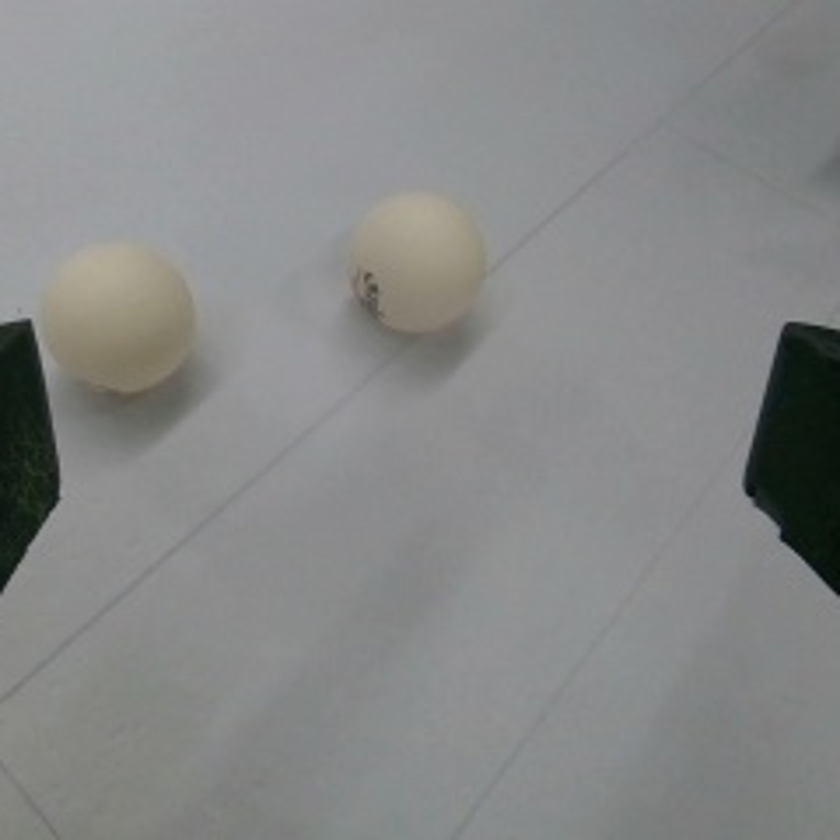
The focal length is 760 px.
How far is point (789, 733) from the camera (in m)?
0.179
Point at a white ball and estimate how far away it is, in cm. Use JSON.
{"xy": [120, 302], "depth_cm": 18.8}
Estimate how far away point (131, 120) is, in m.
0.276
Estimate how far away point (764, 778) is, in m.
0.173
